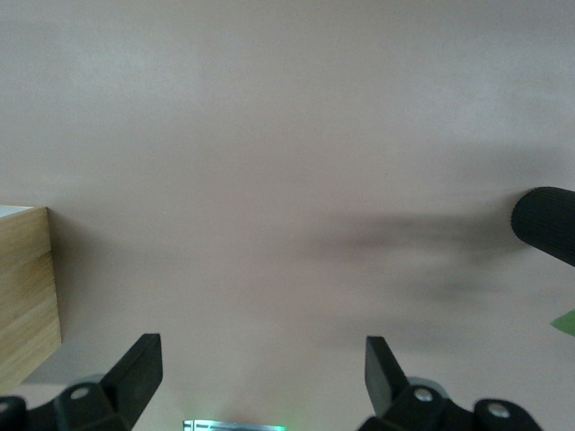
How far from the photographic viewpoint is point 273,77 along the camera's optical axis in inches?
19.74

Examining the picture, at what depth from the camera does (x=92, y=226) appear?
56.3 cm

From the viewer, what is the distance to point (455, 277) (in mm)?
575

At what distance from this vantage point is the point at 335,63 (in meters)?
0.495

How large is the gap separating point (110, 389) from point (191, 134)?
45.7cm

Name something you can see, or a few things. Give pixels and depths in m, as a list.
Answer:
- cabinet [28, 288]: 0.527 m

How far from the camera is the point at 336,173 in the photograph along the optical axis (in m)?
0.535

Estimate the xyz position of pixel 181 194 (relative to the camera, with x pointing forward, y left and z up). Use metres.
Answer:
(0.548, 0.172, 0.036)

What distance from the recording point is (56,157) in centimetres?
53.7

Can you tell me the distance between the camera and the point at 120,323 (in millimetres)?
606

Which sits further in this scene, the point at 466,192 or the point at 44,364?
the point at 44,364

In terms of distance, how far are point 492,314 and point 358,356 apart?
0.241 meters

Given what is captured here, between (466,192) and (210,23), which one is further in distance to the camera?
(466,192)

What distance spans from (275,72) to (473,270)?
44.7cm

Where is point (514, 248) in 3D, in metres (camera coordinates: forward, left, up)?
(0.562, -0.366, -0.051)

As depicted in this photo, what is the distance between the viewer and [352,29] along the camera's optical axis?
48.2cm

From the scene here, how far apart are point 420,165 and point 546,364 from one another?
43.4cm
